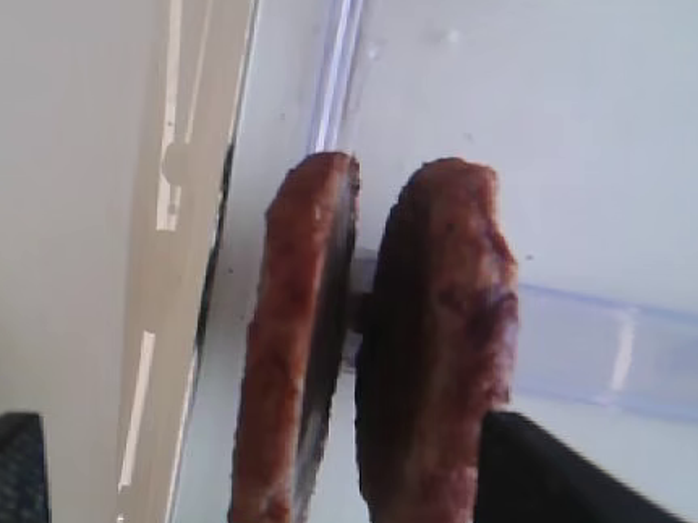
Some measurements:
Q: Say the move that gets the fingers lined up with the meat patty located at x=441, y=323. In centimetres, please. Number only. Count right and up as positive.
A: (+3.3, +1.1)
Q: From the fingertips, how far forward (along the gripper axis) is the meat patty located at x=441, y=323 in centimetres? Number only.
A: 2.9
